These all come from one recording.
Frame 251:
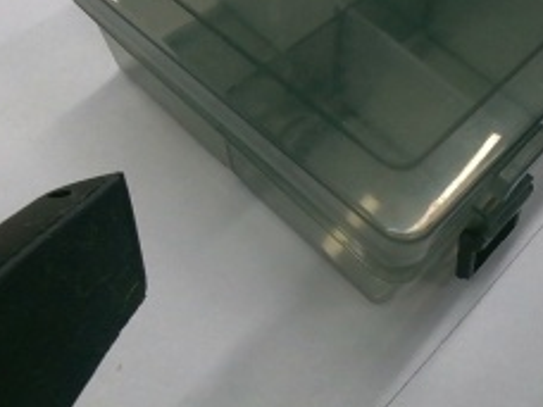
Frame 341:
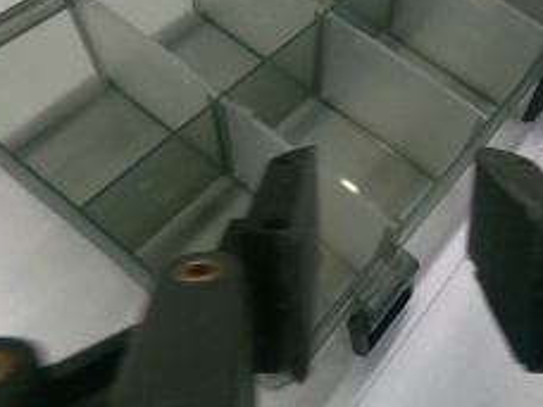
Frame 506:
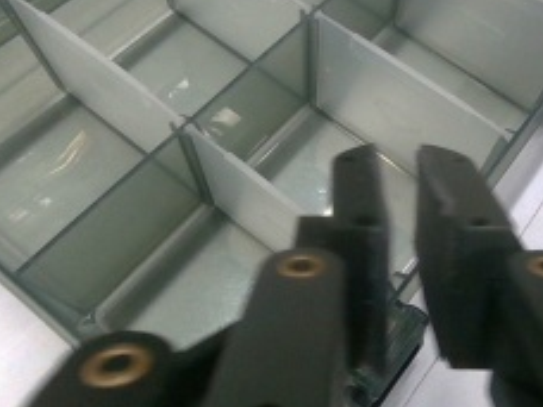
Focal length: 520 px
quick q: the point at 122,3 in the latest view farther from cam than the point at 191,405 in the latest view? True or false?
True
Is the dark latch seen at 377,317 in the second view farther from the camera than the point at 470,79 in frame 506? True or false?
False
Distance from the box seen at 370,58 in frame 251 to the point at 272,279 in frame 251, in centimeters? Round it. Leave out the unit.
7
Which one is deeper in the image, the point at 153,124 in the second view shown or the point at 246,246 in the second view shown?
point at 153,124 in the second view shown
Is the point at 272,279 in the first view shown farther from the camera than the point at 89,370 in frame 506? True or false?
True
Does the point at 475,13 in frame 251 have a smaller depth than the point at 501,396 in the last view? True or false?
False
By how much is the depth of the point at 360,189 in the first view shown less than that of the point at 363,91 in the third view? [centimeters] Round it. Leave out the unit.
3
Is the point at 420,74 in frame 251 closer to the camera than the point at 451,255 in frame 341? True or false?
True
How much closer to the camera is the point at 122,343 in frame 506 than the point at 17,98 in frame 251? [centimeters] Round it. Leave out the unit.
13
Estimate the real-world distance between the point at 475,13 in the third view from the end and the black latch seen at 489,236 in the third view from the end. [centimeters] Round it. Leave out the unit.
8
